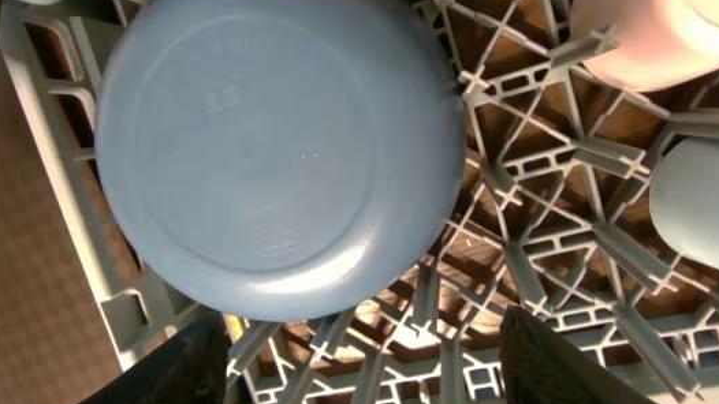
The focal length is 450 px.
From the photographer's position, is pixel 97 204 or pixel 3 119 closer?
pixel 97 204

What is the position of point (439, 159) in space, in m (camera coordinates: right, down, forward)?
(0.037, -0.020, 0.205)

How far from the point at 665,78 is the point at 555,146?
0.07m

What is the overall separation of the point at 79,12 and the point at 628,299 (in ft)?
1.23

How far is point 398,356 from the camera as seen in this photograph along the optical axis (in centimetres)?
29.9

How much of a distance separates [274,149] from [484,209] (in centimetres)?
14.2

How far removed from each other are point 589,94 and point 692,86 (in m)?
0.05

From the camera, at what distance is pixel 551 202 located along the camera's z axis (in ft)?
0.84

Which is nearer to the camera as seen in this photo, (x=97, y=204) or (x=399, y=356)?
(x=97, y=204)

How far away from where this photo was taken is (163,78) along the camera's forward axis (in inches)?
7.85

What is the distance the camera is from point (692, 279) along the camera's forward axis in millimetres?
254

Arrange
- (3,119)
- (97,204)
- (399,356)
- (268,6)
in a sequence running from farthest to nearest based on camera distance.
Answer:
(3,119) → (399,356) → (97,204) → (268,6)

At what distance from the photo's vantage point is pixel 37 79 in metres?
0.23

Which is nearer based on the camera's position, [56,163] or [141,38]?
[141,38]

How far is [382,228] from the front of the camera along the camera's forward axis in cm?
20.3

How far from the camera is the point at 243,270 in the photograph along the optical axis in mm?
214

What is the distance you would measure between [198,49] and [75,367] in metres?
0.32

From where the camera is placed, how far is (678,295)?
0.864ft

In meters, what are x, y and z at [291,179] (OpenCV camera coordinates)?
(-0.030, -0.010, 0.199)

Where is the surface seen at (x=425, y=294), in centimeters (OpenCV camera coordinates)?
(3.7, 5.2, 25.1)

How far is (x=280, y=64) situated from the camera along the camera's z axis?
0.19 meters

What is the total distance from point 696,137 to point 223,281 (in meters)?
0.25

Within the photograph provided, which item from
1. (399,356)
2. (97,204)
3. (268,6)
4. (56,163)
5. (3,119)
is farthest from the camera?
(3,119)
